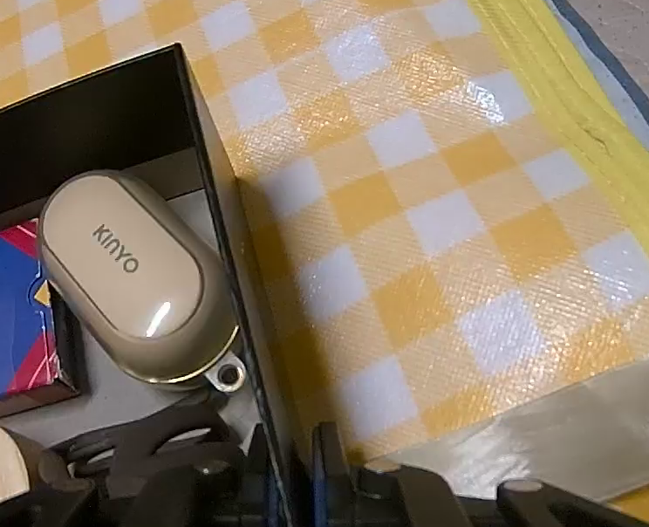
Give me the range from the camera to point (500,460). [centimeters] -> 15.5 cm.
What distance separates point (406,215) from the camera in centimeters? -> 19.5 cm.
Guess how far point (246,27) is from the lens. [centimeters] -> 23.7 cm.
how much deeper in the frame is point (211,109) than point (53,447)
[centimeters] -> 5.4 cm.
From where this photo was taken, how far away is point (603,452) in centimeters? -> 14.3 cm.
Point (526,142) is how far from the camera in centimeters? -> 19.7 cm.
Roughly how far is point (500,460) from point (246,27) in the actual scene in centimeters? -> 17.8 cm.
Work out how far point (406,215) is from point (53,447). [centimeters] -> 12.7 cm.
